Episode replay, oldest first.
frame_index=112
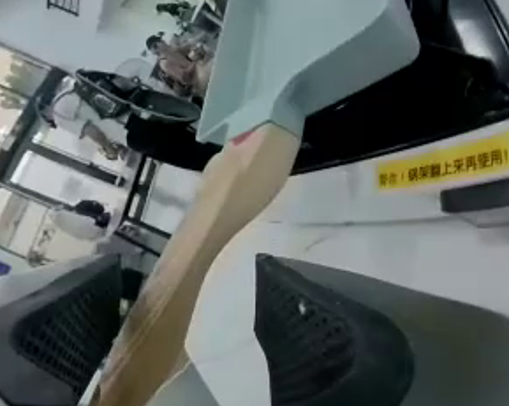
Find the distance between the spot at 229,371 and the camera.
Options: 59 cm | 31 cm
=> 31 cm
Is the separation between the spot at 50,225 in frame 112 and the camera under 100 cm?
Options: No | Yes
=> No
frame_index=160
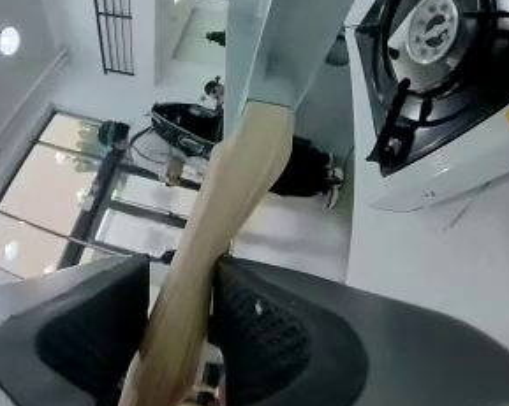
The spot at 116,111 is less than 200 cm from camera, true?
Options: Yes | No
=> No
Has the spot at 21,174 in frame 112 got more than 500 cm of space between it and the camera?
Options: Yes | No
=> No
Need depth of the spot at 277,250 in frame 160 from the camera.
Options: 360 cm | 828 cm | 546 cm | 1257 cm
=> 360 cm
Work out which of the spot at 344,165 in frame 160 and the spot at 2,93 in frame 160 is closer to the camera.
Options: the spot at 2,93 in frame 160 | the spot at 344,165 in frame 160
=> the spot at 344,165 in frame 160
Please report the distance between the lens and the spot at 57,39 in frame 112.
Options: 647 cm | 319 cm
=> 319 cm
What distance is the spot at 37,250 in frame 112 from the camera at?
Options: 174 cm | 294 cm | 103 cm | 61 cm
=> 294 cm
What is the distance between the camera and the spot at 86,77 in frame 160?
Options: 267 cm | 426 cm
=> 426 cm
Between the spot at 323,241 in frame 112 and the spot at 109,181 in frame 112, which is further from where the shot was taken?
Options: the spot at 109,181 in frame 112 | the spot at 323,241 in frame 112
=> the spot at 109,181 in frame 112
